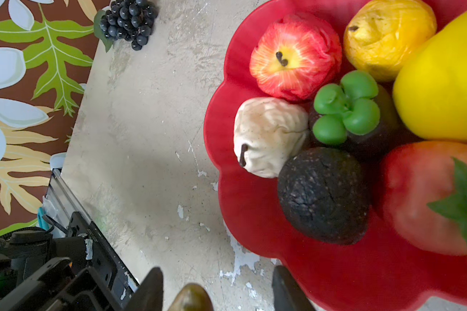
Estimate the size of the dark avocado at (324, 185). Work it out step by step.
Actual size ≈ 5.6 cm
Edges: (320, 240), (327, 147)
Apparent size = √((327 − 320)² + (240 − 147)²) = 93 px
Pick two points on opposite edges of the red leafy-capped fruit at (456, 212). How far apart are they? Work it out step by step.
Actual size ≈ 5.4 cm
Edges: (450, 254), (466, 144)
Apparent size = √((466 − 450)² + (254 − 144)²) = 111 px
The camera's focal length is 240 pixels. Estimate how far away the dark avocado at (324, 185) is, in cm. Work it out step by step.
Distance = focal length × actual size ÷ apparent size = 240 × 5.6 ÷ 93 = 14.5 cm
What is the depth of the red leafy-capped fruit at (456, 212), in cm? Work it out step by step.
Distance = focal length × actual size ÷ apparent size = 240 × 5.4 ÷ 111 = 11.7 cm
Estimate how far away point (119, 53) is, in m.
0.528
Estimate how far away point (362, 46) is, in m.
0.170
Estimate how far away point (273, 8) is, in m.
0.229
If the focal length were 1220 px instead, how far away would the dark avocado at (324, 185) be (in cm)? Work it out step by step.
Distance = focal length × actual size ÷ apparent size = 1220 × 5.6 ÷ 93 = 73.5 cm
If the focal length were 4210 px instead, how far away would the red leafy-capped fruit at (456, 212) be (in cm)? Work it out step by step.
Distance = focal length × actual size ÷ apparent size = 4210 × 5.4 ÷ 111 = 204.8 cm
